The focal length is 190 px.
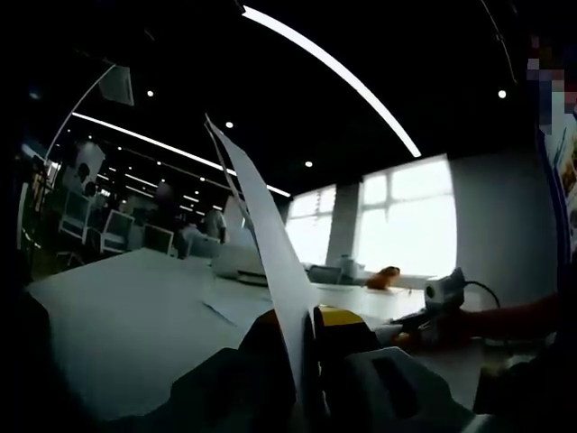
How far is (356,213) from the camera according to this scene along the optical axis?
10.891ft

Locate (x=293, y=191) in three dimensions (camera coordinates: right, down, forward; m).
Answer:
(-0.332, -0.734, 5.281)

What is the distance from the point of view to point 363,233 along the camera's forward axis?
120.28 inches

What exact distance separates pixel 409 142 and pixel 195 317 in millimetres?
2624

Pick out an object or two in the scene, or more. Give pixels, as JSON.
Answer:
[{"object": "desk", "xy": [117, 316]}]

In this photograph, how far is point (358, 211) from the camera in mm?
3297

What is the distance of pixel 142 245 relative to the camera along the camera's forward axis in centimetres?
168.9

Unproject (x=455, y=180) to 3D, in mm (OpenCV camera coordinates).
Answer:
(2034, -502, 1945)

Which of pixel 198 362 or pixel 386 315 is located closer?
pixel 198 362

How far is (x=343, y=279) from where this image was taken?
8.049 ft

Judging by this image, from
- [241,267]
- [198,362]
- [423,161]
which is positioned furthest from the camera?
[423,161]

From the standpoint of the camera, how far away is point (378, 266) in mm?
2620

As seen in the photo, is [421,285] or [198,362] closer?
[198,362]

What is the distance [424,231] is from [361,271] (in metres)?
1.055

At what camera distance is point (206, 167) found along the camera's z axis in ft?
15.631

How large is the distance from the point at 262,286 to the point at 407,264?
7.085 ft

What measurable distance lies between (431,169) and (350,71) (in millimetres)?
1866

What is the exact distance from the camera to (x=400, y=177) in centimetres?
277.1
